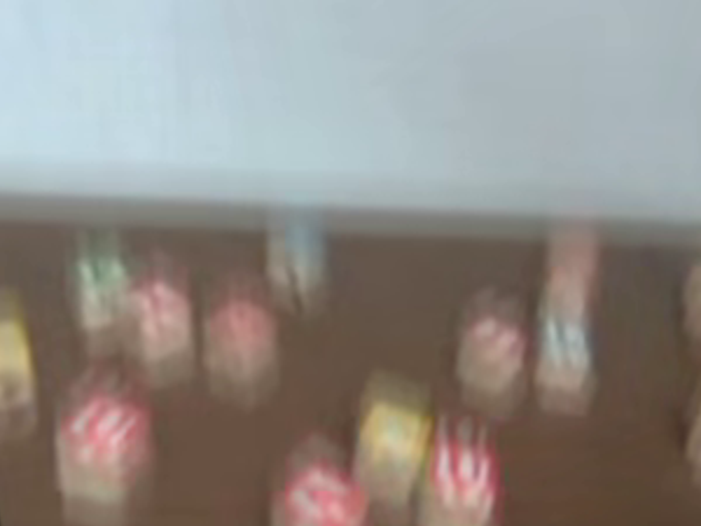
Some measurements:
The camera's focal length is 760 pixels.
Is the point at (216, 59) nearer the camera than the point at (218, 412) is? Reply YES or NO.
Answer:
NO
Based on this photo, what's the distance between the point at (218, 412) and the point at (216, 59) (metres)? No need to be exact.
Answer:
About 0.30 m
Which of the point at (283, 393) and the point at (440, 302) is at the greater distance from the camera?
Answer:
The point at (440, 302)
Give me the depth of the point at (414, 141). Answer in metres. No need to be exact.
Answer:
About 0.66 m
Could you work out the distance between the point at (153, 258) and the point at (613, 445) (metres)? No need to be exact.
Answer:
About 0.32 m
